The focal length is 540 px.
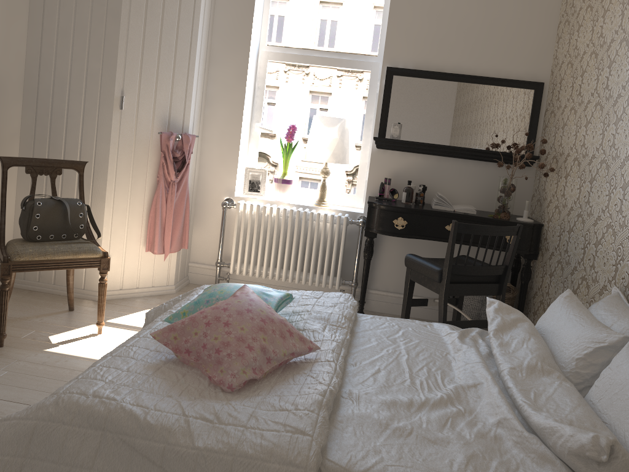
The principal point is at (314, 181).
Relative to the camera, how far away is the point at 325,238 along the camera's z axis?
3876mm

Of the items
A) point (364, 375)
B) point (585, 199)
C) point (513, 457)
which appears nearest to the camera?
point (513, 457)

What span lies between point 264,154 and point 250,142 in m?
0.15

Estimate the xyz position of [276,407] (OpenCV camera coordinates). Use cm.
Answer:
(-9, 56, 134)

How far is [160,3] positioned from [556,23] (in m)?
2.60

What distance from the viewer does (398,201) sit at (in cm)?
369

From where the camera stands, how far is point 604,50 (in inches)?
109

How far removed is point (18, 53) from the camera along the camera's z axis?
132 inches

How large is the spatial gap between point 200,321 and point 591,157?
216 cm

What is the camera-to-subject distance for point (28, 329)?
9.50 feet

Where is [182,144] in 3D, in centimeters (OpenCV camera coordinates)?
(-89, -25, 364)

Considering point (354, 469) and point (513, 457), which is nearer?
point (354, 469)

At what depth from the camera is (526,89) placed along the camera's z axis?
12.0ft

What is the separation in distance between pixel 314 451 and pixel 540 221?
2.71 metres

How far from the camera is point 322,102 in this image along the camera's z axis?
4.10 meters

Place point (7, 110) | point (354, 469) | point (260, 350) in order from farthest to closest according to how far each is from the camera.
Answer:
point (7, 110) → point (260, 350) → point (354, 469)

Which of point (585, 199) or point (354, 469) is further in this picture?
point (585, 199)

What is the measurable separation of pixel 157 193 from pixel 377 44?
193cm

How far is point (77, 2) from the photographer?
3.34 metres

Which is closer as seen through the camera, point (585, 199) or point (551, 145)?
point (585, 199)

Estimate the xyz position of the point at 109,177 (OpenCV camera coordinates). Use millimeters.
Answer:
(-1288, -22, 3408)

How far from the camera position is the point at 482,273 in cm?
288

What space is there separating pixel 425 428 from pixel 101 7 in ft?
9.92
